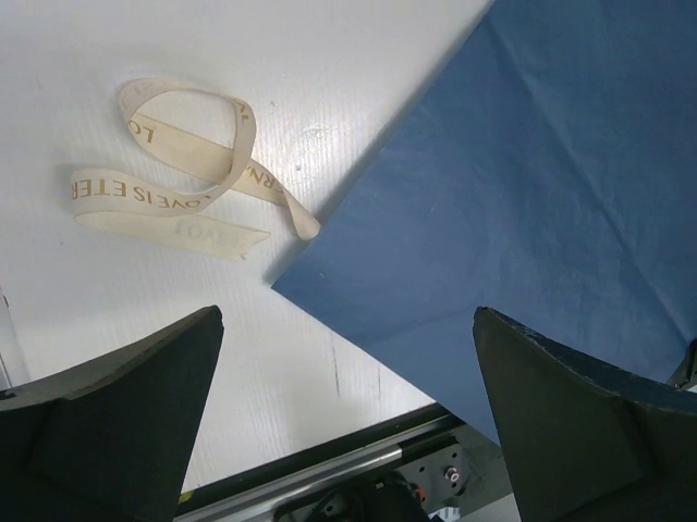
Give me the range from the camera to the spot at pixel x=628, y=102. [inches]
Roughly 16.5 in.
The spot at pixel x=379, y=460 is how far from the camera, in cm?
Roughly 40.7 cm from the viewpoint.
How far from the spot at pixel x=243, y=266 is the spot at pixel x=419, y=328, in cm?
About 16.7 cm, straight-line.
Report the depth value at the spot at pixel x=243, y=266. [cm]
Depth: 30.5 cm.
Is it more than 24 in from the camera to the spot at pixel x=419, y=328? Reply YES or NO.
NO
